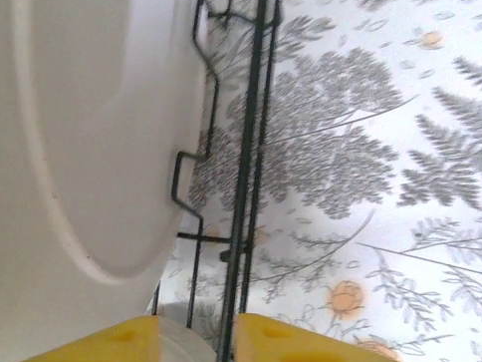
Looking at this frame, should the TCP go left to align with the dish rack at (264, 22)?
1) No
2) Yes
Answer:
1
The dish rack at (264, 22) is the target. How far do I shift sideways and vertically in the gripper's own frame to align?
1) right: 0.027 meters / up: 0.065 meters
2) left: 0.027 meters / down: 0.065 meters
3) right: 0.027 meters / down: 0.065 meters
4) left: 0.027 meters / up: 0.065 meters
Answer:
1
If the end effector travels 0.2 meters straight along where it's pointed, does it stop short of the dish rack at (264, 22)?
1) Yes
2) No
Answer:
2
